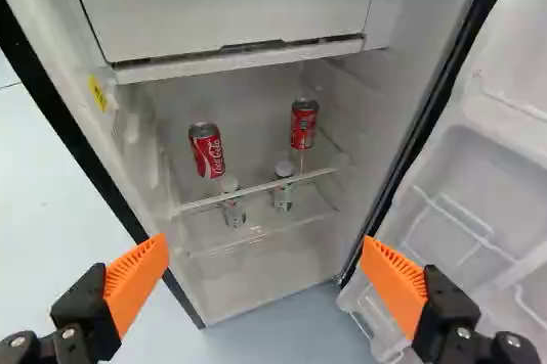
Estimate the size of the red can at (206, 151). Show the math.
Real size ≈ 11.0 cm
Edges: (202, 123), (211, 178)
Apparent size = √((211 - 202)² + (178 - 123)²) = 56 px
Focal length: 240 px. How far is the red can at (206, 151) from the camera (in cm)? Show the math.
Depth = focal length · real size / apparent size = 240 · 11.0 / 56 = 47.1 cm
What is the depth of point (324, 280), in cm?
76.5
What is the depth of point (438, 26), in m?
0.296
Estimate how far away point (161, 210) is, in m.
0.394
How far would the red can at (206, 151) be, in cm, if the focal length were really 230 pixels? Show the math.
Depth = focal length · real size / apparent size = 230 · 11.0 / 56 = 45.2 cm
